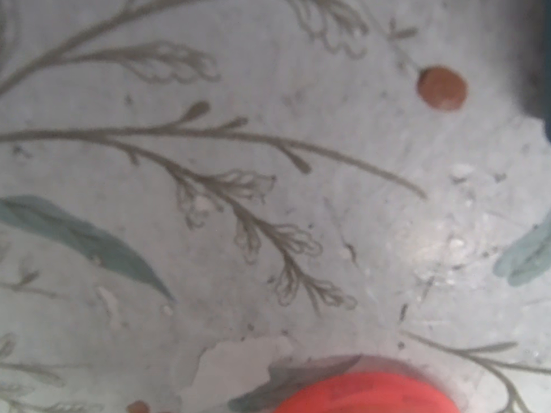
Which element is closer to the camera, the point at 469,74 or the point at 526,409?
the point at 469,74

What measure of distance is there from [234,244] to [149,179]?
0.67 inches

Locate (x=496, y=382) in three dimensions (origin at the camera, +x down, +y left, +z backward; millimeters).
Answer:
(36, -48, -76)

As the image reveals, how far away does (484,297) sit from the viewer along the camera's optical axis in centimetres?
6.9

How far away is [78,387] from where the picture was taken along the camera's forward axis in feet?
0.27

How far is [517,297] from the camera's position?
0.07 meters

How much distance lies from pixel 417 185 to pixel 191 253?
0.04 metres

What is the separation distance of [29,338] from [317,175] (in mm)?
66

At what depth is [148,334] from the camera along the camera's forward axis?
0.249 ft

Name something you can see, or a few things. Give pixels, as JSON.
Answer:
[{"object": "red-orange transparent tape", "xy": [427, 410]}]

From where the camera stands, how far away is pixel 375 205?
6.4 centimetres

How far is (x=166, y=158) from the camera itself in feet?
0.21

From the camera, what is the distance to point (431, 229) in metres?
0.06

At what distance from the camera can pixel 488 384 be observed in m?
0.08

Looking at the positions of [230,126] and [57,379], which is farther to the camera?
[57,379]

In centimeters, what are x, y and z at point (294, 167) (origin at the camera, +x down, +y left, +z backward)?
(-0.6, -0.3, -6.2)

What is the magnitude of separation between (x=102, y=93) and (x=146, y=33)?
0.43 inches
